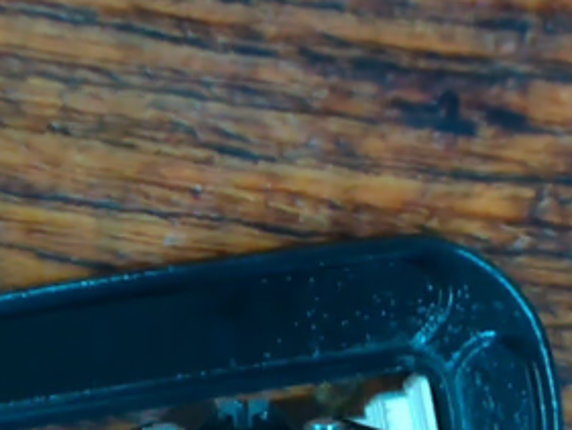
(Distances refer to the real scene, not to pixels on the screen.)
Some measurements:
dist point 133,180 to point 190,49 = 50 mm.
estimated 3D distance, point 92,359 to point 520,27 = 186 mm.
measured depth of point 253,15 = 315 mm.
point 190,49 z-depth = 316 mm.
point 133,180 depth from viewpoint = 321 mm.
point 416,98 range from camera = 320 mm.
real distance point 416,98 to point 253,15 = 63 mm.
